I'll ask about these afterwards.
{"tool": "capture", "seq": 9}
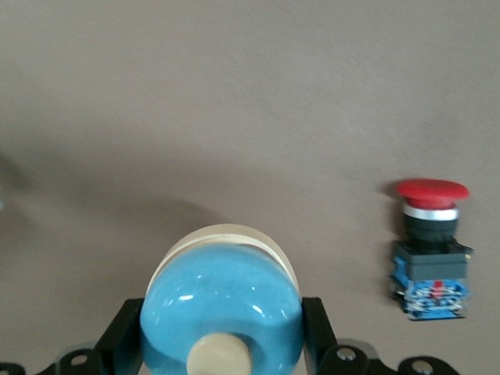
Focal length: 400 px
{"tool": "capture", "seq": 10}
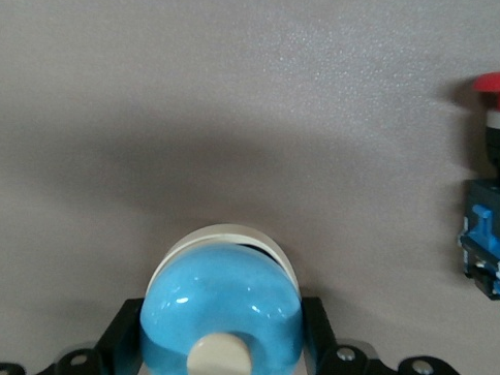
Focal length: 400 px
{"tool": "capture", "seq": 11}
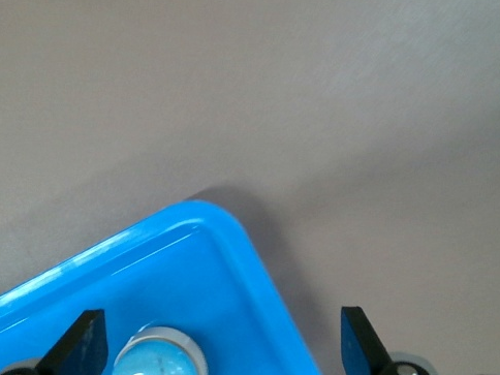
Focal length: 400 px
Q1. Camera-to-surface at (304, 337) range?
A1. About 285 millimetres.

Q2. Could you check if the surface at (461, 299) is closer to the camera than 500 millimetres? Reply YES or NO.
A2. YES.

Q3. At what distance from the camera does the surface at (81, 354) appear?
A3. About 129 millimetres.

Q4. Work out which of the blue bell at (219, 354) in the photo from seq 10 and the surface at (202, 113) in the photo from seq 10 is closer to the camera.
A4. The blue bell at (219, 354) in the photo from seq 10.

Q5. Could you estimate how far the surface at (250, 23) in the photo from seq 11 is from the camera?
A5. About 266 millimetres.

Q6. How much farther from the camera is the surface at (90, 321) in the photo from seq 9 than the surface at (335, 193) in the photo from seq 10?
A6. 103 millimetres.

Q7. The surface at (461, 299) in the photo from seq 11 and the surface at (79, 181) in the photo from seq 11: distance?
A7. About 279 millimetres.

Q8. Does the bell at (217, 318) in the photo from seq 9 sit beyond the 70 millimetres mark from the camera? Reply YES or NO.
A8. YES.

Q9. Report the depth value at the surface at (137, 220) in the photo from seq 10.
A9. About 158 millimetres.

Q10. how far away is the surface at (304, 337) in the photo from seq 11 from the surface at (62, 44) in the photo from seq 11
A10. About 268 millimetres.

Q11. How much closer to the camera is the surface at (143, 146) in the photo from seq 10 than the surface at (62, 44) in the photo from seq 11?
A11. 125 millimetres.

